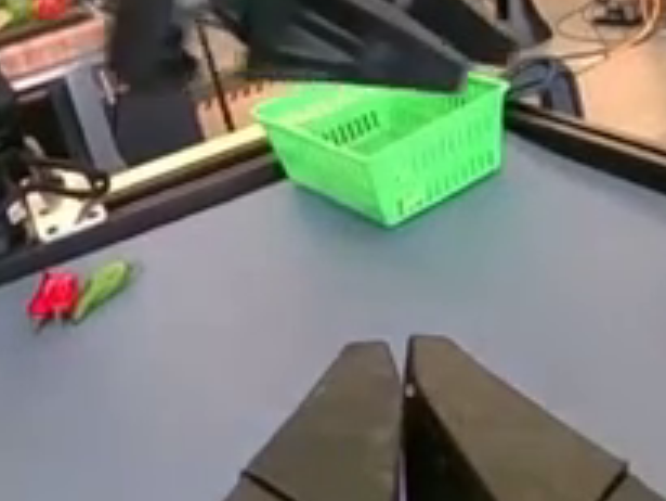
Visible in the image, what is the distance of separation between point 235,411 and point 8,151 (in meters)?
0.328

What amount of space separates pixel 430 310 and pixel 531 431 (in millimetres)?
468

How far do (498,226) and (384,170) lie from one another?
81mm

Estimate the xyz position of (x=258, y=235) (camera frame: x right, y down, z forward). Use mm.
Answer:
(-52, -11, 721)

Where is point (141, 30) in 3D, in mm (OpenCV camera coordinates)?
(-67, -76, 358)

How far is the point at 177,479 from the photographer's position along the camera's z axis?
1.557ft

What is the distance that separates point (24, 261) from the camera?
30.25 inches

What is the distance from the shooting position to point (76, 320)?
2.225 ft

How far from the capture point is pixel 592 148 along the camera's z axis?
2.221 ft

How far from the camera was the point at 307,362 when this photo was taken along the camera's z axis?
1.776ft

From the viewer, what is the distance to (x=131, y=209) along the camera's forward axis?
794 millimetres

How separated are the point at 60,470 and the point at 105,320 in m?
0.167

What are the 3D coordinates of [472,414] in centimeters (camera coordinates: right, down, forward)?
(1.1, 1.3, 8.7)

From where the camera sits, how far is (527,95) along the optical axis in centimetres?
79.3

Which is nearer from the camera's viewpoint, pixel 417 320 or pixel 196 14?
pixel 196 14

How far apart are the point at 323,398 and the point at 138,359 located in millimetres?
526

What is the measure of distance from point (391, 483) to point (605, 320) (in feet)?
1.429

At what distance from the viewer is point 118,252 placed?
0.772 metres

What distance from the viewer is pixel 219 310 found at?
2.058 feet
